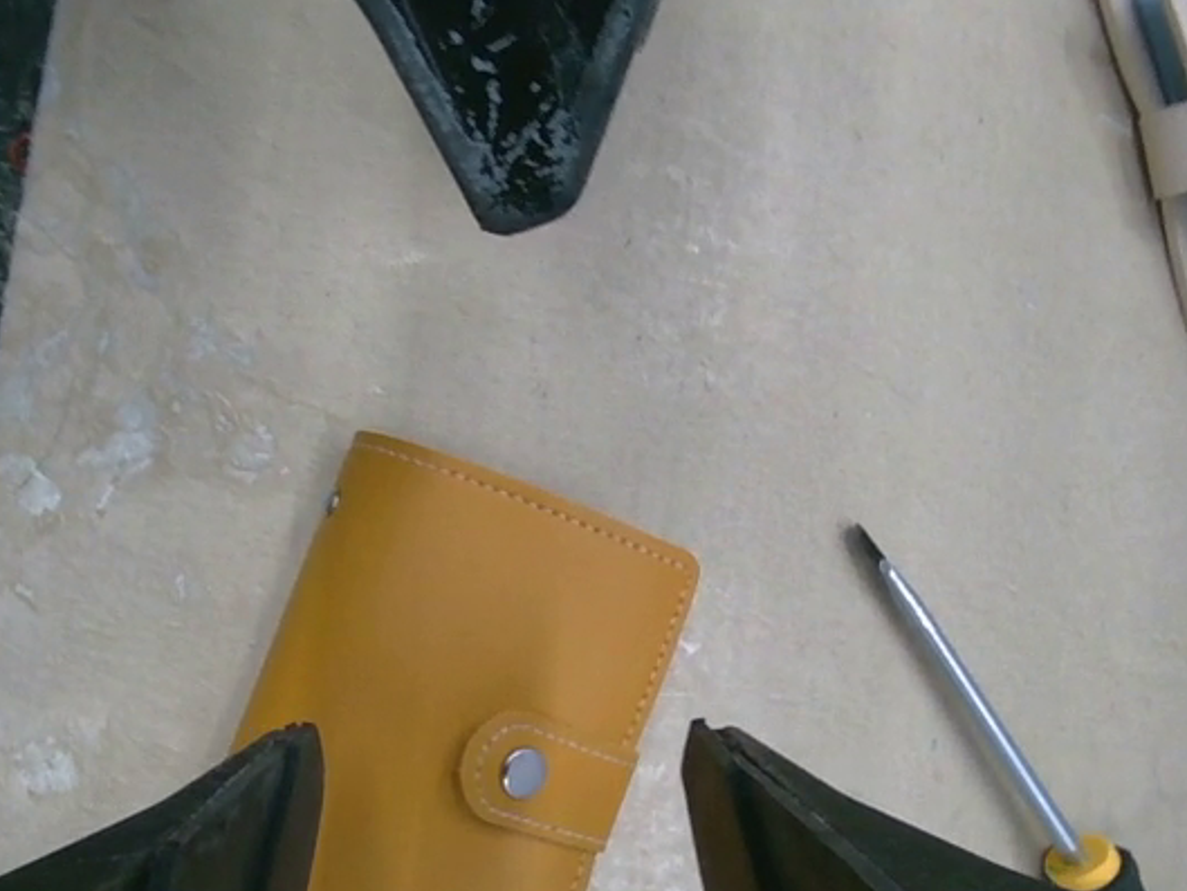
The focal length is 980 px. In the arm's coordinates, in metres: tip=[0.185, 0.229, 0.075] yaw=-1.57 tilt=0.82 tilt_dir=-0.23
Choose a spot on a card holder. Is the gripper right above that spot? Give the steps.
Card holder: pixel (476, 634)
Spot straight below the gripper: (461, 659)
Offset right in the image ≈ 0.003 m
Offset up in the image ≈ 0.005 m
Image right, in the arm's axes = (cos(yaw), sin(yaw)) = (cos(-1.57), sin(-1.57)) = (0.001, -1.000)
Image up, in the arm's axes = (-sin(yaw), cos(yaw)) = (1.000, 0.001)
Move = offset right * image right + offset up * image up = 0.003 * (0.001, -1.000) + 0.005 * (1.000, 0.001) = (0.005, -0.003) m
Target = tip + move = (0.185, 0.229) + (0.005, -0.003) = (0.190, 0.226) m
Length of the move = sqrt(0.005^2 + (-0.003)^2) = 0.006 m
Lined up (within 0.02 m)? 0.006 < 0.02, so yes
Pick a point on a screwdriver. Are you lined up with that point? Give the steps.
Screwdriver: pixel (1084, 865)
Spot straight below the gripper: (461, 659)
Offset right in the image ≈ 0.156 m
Offset up in the image ≈ -0.058 m
Image right, in the arm's axes = (cos(yaw), sin(yaw)) = (cos(-1.57), sin(-1.57)) = (0.001, -1.000)
Image up, in the arm's axes = (-sin(yaw), cos(yaw)) = (1.000, 0.001)
Move = offset right * image right + offset up * image up = 0.156 * (0.001, -1.000) + (-0.058) * (1.000, 0.001) = (-0.058, -0.156) m
Target = tip + move = (0.185, 0.229) + (-0.058, -0.156) = (0.127, 0.073) m
Length of the move = sqrt((-0.058)^2 + (-0.156)^2) = 0.166 m
Lined up (within 0.02 m)? 0.166 >= 0.02, so no
